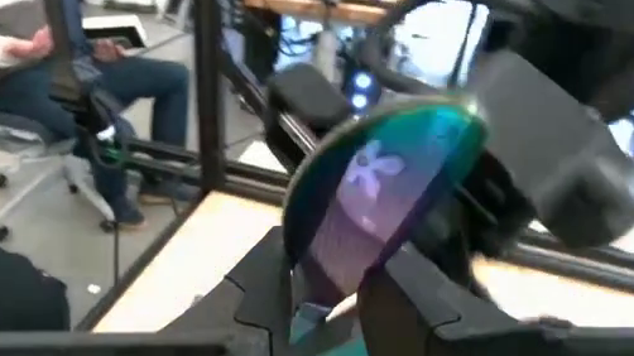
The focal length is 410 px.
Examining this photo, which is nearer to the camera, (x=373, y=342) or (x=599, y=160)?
(x=373, y=342)

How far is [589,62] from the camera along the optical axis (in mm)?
171

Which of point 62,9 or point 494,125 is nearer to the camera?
point 494,125

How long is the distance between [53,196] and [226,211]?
1.337 metres

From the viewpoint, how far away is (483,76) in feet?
0.473

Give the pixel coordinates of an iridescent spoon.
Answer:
(378, 200)

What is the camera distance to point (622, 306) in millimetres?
562

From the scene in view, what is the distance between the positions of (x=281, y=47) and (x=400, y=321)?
2633 millimetres

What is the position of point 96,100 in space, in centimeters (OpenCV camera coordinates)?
(-37.6, -13.2, 68.0)

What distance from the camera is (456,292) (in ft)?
0.233

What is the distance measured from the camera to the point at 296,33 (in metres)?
2.529

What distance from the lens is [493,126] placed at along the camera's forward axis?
0.136m

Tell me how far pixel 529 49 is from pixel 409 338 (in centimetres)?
15.7

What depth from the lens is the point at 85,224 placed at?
1508mm

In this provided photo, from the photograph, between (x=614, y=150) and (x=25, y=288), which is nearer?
(x=614, y=150)

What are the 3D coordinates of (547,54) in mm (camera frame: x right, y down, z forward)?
(96, -51, 176)

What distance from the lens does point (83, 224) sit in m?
1.508

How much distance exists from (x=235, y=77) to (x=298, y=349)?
0.497 m
